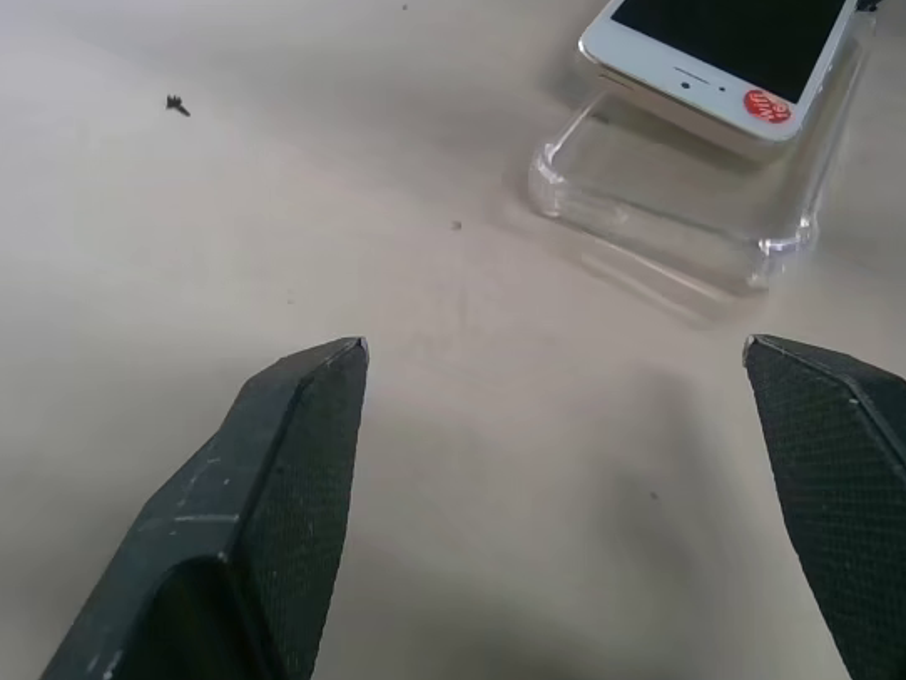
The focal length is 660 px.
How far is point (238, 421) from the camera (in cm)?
7.0
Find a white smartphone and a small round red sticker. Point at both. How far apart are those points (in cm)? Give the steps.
White smartphone: at (722, 34), depth ≈ 15.7 cm
Small round red sticker: at (766, 106), depth ≈ 14.4 cm
Difference across the image ≈ 2.2 cm
Depth difference = 15.7 - 14.4 = 1.3 cm
Total distance = sqrt(difference across the image^2 + depth difference^2) = sqrt(2.2^2 + 1.3^2) = 2.6 cm
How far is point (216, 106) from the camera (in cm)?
15.0
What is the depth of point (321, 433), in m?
0.079
